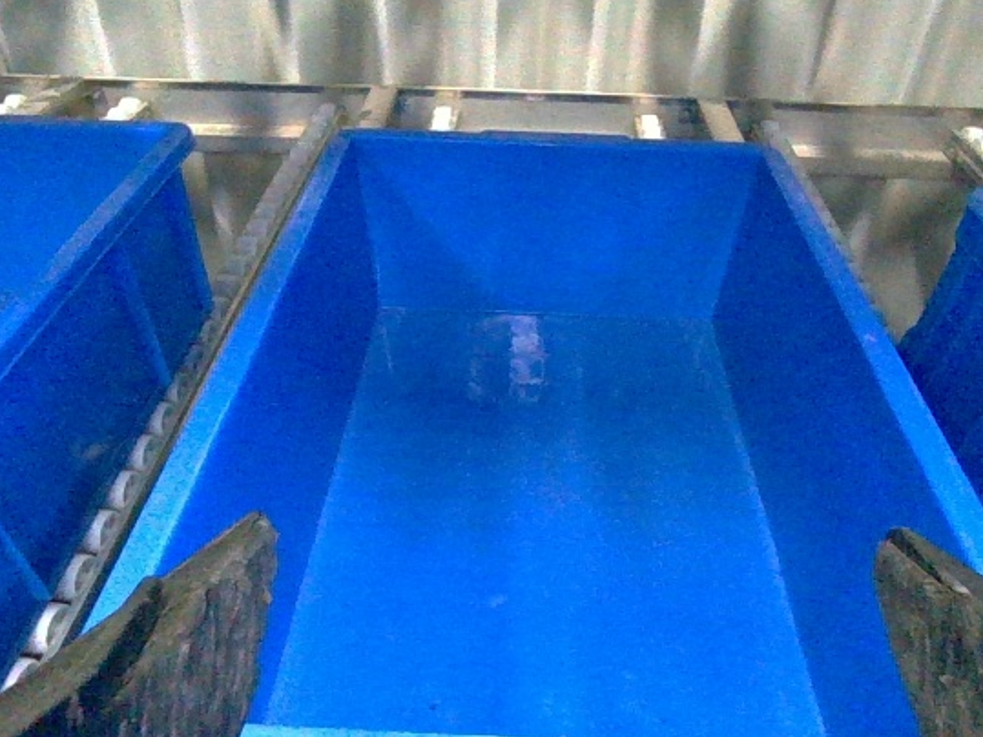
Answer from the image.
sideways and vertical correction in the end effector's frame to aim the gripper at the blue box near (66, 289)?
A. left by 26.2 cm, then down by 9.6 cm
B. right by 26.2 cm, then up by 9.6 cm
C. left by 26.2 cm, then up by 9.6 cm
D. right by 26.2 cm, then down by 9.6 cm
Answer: A
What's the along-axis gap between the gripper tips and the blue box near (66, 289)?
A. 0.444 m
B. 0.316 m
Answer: B
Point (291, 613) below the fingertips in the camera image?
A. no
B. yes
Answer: B
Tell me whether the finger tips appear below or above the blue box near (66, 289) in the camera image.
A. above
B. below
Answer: B
